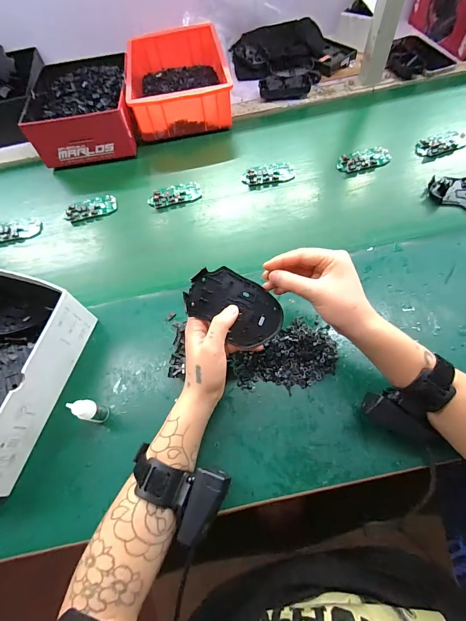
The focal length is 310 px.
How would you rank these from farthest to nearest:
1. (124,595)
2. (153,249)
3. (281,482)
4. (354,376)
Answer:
(153,249) → (354,376) → (281,482) → (124,595)

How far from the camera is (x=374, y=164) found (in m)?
0.559

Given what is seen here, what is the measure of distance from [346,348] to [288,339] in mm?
78

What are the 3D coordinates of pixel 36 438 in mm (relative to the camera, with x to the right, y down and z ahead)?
(-247, 161, 384)

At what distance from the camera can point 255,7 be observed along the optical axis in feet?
2.382

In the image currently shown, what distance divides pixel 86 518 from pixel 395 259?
536 millimetres

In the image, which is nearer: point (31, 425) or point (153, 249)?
point (31, 425)

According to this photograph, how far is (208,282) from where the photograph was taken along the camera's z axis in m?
0.346

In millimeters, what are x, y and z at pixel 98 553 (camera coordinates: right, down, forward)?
(-124, 224, 282)

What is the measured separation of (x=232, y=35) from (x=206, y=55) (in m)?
0.084

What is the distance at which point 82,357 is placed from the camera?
0.432 m

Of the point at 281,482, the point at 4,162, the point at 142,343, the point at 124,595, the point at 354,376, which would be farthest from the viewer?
the point at 4,162

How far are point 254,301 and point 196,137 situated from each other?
0.474 metres

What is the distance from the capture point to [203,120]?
62.0cm

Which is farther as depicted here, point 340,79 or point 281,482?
point 340,79

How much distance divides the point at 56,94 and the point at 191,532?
0.814m

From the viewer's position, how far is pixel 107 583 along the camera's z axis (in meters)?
0.272

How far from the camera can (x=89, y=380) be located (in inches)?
16.45

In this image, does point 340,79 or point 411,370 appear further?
point 340,79

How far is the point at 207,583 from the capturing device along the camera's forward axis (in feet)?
1.413

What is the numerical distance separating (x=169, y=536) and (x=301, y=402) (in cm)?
20.3

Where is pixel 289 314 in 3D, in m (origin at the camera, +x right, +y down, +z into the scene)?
(0.082, 0.005, 0.442)

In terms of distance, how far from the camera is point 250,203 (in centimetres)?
55.3
